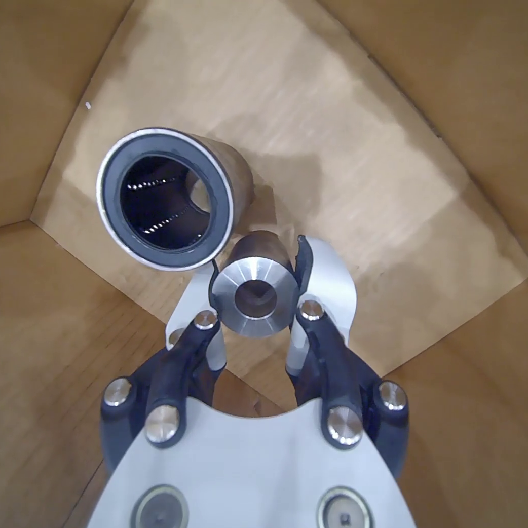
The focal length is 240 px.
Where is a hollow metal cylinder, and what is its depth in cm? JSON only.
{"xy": [174, 194], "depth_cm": 13.0}
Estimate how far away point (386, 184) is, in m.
0.14
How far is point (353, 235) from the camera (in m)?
0.15
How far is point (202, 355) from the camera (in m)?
0.08
